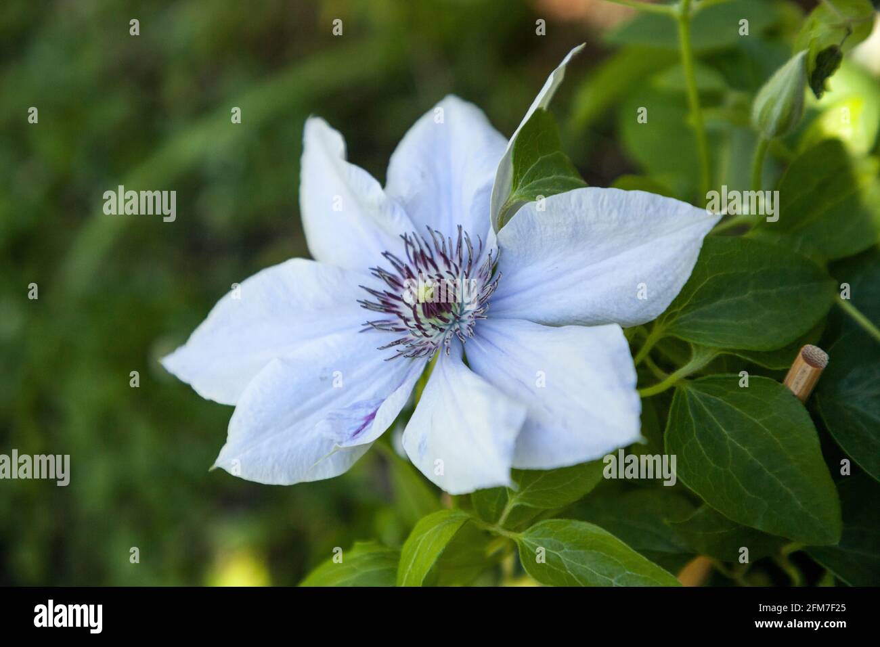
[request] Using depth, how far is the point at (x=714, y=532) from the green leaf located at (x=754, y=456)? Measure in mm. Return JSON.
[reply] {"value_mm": 31}
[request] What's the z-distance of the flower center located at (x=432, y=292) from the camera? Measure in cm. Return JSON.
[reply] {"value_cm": 34.9}
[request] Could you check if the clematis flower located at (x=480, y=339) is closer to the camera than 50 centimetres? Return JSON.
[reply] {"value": true}
